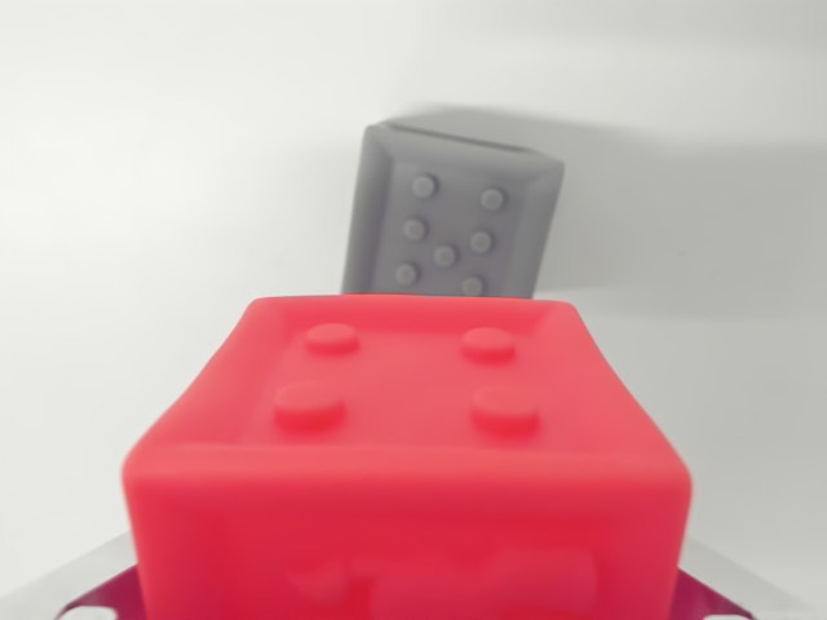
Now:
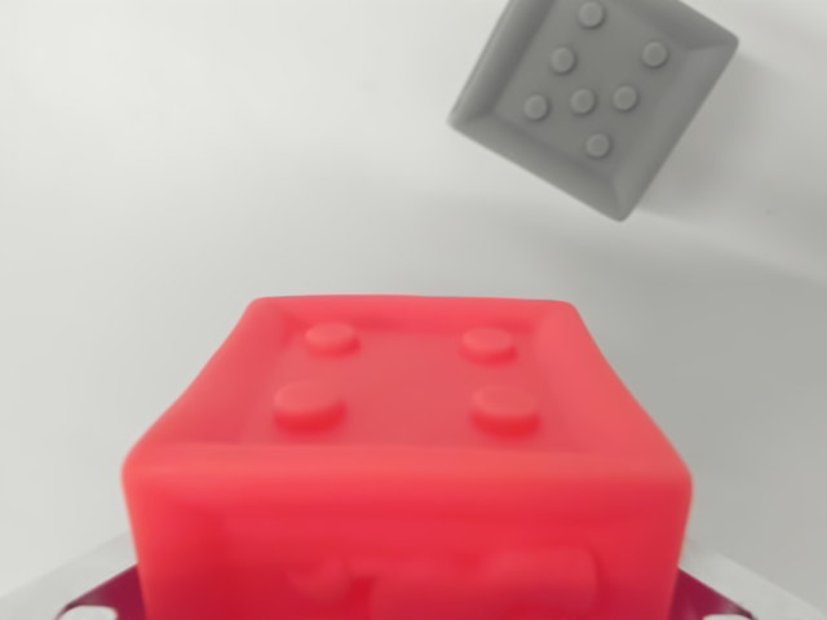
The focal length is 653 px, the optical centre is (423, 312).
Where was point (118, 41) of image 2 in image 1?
[57, 297]
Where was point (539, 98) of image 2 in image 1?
[406, 266]
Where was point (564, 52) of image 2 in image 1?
[413, 223]
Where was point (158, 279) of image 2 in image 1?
hidden
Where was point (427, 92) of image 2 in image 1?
[330, 252]
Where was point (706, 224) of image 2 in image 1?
[624, 283]
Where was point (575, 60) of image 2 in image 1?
[425, 226]
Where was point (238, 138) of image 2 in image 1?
[184, 342]
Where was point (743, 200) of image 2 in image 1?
[652, 252]
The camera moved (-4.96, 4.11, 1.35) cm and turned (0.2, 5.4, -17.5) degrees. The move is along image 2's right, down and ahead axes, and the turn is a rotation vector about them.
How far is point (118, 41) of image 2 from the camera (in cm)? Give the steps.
Match in image 1: (57, 297)
Lens distortion: small
Without the rotation = (57, 297) rotated by (-0.2, -5.4, 17.5) degrees = (-5, 173)
Parallax in y = 173 - 41 = 132 px
Pixels from centre = 173 - 312 = -139 px
Depth = (focal length * move down - pixels from centre * move ahead) / parallax = (653 * 4.11 - (-139) * 1.35) / 132 = (2683.83 - (-187.65)) / 132 = 2871.48 / 132 = 21.8 cm
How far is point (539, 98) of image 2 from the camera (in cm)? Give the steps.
Match in image 1: (406, 266)
Lens distortion: small
Without the rotation = (406, 266) rotated by (-0.2, -5.4, 17.5) degrees = (359, 256)
Parallax in x = 359 - 539 = -180 px
Pixels from centre = 359 - 423 = -64 px
Depth = (focal length * move right - pixels from centre * move ahead) / parallax = (653 * (-4.96) - (-64) * 1.35) / (-180) = (-3238.88 - (-86.4)) / (-180) = -3152.48 / (-180) = 17.5 cm
